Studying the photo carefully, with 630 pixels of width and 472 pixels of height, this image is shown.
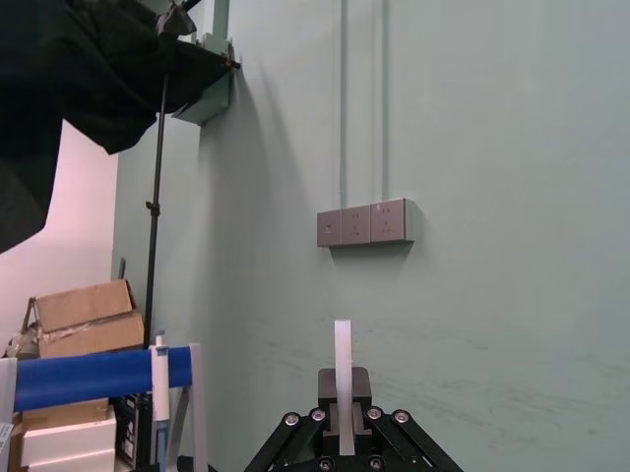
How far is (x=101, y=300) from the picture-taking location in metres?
1.68

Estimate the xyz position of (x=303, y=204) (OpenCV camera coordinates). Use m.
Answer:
(-0.042, -0.106, 1.074)

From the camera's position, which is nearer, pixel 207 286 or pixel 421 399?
pixel 421 399

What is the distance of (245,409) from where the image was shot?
122.2 cm

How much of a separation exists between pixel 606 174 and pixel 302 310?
727mm

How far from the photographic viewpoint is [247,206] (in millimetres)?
1284

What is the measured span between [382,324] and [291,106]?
686mm

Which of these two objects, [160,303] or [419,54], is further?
[160,303]

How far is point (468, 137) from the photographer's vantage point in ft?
2.39

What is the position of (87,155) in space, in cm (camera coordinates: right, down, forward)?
(-141.3, -52.8, 234.6)

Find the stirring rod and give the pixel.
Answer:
(343,368)

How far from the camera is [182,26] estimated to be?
1.10m

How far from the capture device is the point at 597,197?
1.881ft

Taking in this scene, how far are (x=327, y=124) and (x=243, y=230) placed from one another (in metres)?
0.47

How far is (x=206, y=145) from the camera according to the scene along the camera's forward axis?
5.083 feet

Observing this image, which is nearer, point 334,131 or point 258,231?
point 334,131

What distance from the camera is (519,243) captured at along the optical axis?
2.131 feet

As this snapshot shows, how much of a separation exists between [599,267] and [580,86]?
0.28 metres
